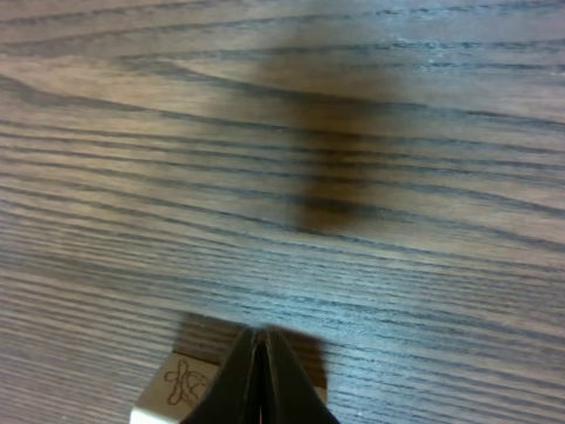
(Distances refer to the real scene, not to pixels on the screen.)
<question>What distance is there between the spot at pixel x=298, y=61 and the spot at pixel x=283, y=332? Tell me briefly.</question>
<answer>Best guess: 9.0 centimeters.</answer>
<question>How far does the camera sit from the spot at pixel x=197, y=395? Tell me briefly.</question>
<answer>Estimated at 12.9 centimeters.</answer>
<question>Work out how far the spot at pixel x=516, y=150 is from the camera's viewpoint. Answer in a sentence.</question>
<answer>That's 10.7 centimeters.</answer>
